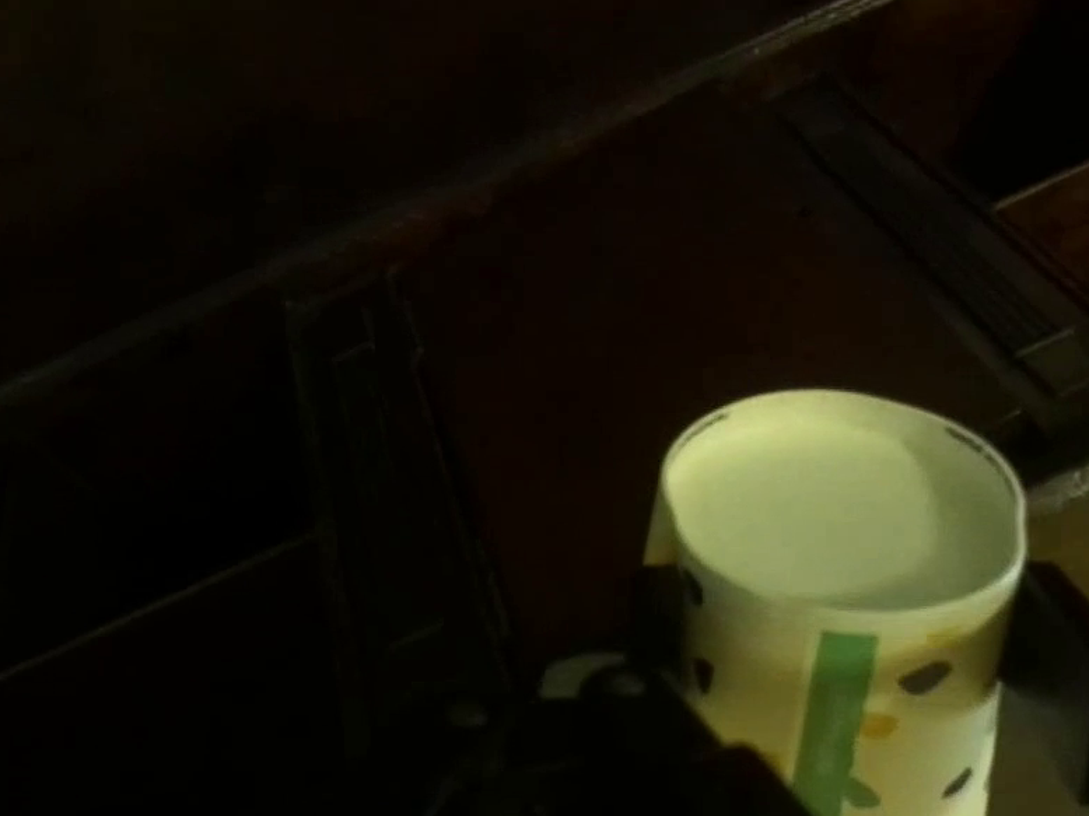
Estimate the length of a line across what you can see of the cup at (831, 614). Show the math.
Actual size ≈ 4.8 cm
Edges: (686, 591), (1002, 643)
Size in pixels = √((1002 − 686)² + (643 − 591)²) = 320 px
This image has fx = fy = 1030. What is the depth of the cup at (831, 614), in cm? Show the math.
Depth = focal length × actual size / size in pixels = 1030 × 4.8 / 320 = 15.4 cm
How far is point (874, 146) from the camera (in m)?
0.381
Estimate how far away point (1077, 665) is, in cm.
13.8
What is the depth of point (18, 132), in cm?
35.3
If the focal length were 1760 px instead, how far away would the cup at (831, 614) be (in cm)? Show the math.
Depth = focal length × actual size / size in pixels = 1760 × 4.8 / 320 = 26.4 cm
